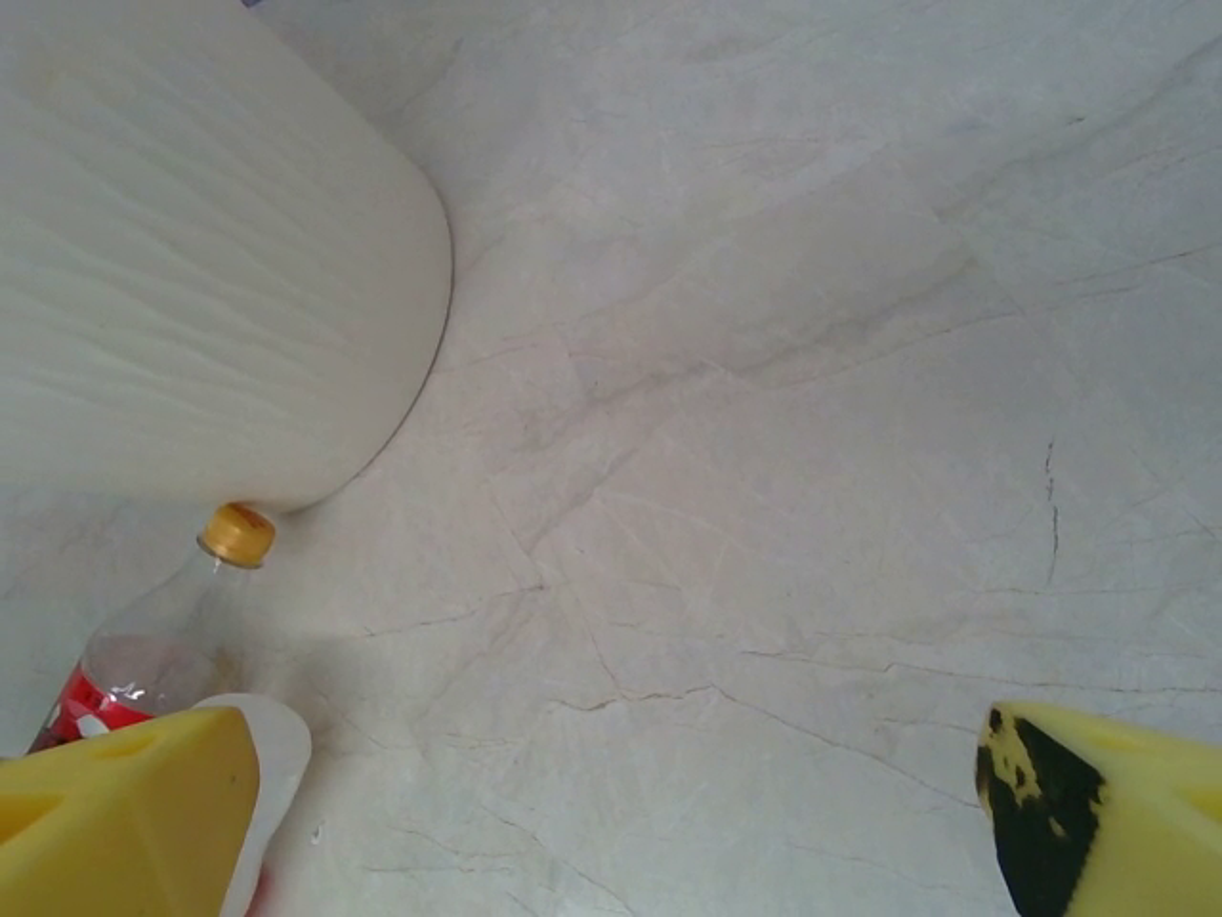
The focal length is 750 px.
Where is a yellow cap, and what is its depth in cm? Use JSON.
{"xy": [239, 535], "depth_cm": 35.2}
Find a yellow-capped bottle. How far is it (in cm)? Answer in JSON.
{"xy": [163, 654], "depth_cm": 36.1}
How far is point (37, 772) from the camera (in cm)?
7.3
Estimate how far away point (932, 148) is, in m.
0.271
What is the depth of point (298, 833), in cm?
34.3
